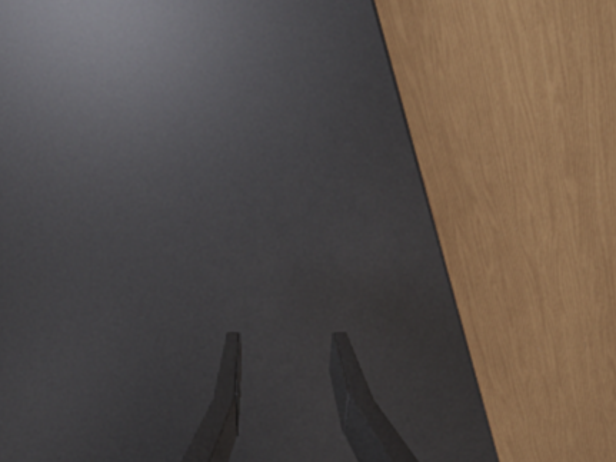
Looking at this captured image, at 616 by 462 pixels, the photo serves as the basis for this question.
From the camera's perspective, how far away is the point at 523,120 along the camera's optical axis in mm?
1037

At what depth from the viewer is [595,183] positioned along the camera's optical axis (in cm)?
113.0

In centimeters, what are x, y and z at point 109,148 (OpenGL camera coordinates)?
(-8.7, 3.7, -17.1)

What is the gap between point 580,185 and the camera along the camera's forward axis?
1127 mm

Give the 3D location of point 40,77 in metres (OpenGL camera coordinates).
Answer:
(-0.110, 0.063, -0.155)

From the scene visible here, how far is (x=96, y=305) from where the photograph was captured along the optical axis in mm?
204

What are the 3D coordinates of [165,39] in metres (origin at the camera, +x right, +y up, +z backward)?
(-0.057, 0.077, -0.155)

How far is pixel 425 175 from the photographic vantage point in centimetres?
106.9

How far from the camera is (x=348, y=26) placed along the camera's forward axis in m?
0.16

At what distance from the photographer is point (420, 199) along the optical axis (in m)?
0.20

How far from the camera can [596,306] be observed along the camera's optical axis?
4.258ft

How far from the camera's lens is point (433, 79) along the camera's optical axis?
970 mm
